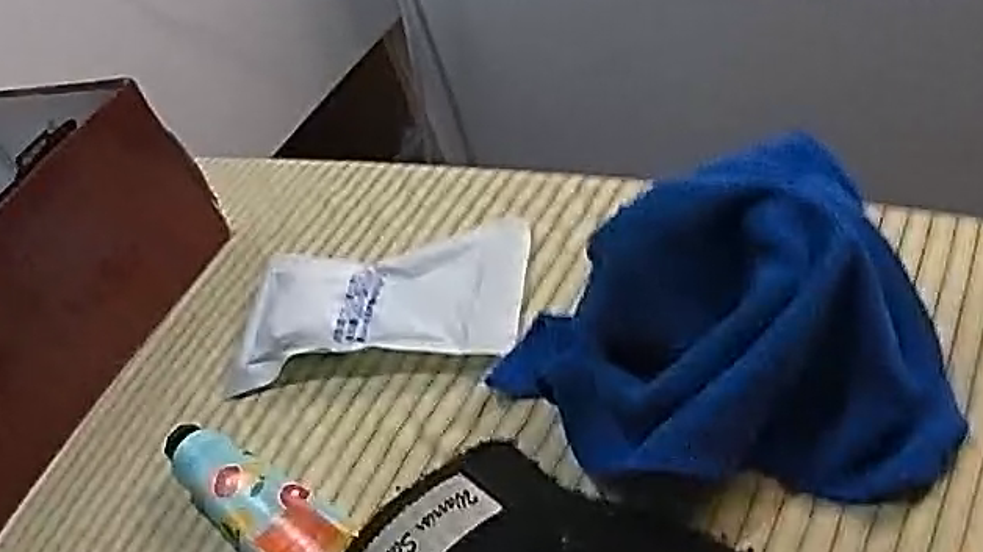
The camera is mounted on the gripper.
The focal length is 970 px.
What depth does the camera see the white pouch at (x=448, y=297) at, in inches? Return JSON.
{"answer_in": 15}
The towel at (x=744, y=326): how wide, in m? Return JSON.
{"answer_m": 0.12}
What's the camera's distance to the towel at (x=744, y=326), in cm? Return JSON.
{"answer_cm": 26}
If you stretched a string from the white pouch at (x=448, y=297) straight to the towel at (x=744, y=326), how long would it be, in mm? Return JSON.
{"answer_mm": 142}
